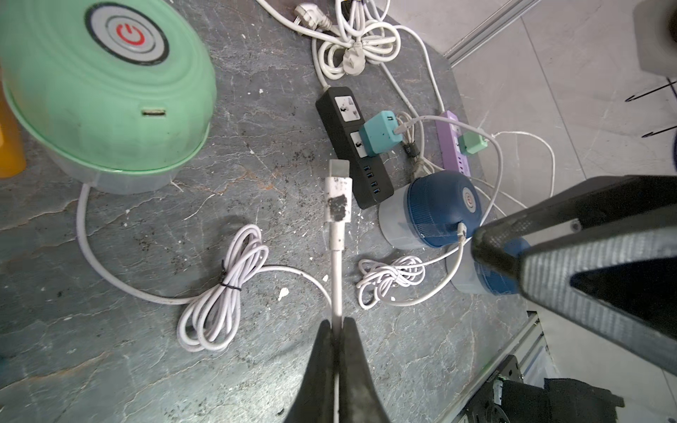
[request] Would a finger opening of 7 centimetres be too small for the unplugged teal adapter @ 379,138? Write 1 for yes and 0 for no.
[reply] 0
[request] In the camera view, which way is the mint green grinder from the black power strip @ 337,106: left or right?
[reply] Left
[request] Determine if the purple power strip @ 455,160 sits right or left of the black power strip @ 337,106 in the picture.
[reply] Right
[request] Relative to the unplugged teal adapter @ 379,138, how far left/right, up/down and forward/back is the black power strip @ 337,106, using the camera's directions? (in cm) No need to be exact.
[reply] Left: 5 centimetres, then up: 4 centimetres, then forward: 1 centimetre
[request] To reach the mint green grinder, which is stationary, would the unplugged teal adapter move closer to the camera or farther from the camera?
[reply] Closer
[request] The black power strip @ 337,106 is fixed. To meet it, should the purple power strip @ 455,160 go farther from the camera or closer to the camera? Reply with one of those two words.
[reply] Closer
